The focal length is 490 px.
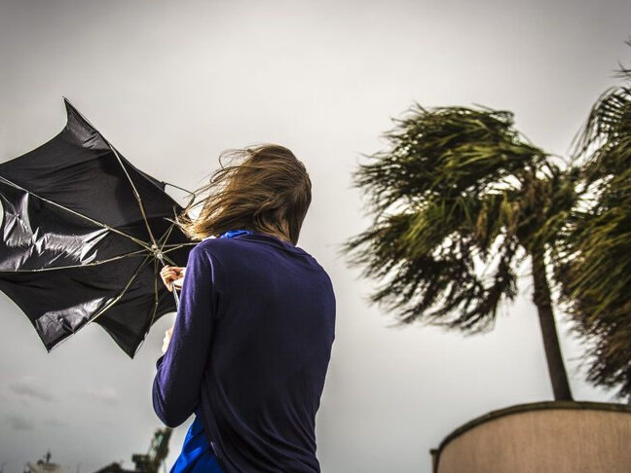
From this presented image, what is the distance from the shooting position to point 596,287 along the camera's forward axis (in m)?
5.02

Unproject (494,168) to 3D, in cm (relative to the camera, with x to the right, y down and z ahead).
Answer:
(260, -99, 720)

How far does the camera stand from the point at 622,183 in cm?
467

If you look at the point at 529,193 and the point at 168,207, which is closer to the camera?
the point at 168,207

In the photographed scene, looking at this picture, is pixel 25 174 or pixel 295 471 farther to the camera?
pixel 25 174

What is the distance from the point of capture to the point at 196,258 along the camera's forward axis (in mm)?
882

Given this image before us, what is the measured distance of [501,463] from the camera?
4466 millimetres

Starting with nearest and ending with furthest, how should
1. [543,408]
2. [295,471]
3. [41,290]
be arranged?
1. [295,471]
2. [41,290]
3. [543,408]

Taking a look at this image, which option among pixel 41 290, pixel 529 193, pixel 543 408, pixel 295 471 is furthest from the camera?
pixel 529 193

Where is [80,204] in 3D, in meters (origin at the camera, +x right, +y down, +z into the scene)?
(-1.25, -0.17, 2.61)

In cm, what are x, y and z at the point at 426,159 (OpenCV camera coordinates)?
(174, -121, 770)

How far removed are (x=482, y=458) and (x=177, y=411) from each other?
457 cm

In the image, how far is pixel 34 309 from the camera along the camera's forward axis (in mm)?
2351

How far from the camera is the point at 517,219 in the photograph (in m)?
6.69

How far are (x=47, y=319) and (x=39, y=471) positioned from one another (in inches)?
489

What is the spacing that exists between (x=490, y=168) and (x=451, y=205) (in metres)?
0.76

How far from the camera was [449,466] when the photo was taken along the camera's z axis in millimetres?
5182

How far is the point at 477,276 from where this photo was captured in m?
7.70

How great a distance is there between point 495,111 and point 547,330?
3270 mm

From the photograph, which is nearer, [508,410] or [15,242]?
[15,242]

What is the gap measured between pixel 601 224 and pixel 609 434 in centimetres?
202

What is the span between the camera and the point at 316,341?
96cm

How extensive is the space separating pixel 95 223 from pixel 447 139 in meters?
5.95
